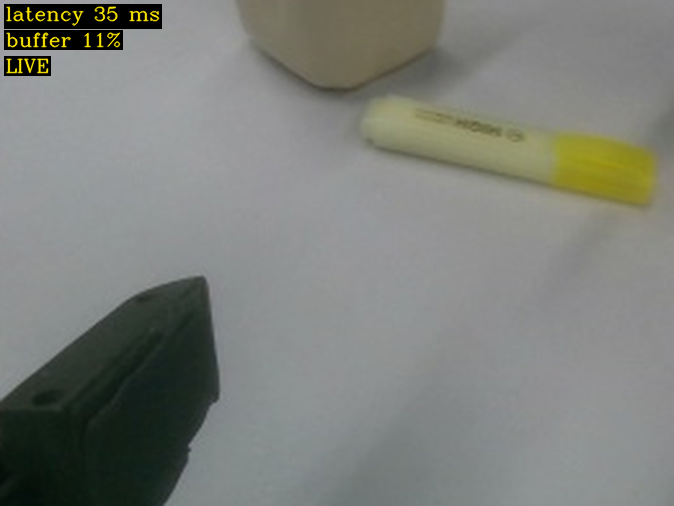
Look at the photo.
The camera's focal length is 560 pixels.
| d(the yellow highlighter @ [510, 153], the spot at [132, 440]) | 18.8 cm |
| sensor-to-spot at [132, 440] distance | 7.1 cm |
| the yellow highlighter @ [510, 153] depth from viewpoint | 22.0 cm |
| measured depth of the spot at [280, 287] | 19.9 cm |
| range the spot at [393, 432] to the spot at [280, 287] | 6.5 cm |
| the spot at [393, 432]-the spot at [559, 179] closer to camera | the spot at [393, 432] |
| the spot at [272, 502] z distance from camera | 15.4 cm |
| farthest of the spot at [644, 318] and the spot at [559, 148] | the spot at [559, 148] |
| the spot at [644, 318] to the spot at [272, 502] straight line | 13.5 cm |
